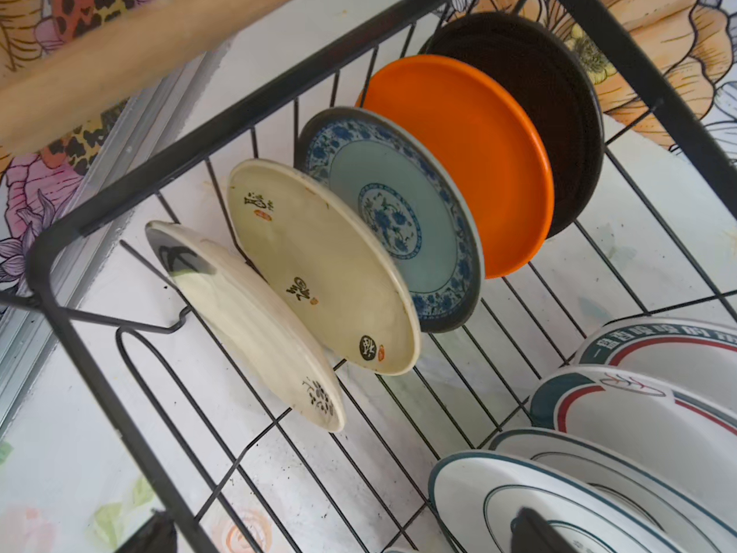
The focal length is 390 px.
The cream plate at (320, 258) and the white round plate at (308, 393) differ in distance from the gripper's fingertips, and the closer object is the white round plate.
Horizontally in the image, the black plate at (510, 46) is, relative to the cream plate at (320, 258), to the right.
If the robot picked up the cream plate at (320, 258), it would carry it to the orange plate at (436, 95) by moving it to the right in the frame.
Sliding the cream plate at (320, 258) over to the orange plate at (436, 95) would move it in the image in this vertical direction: up.
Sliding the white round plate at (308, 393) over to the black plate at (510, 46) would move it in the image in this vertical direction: up.
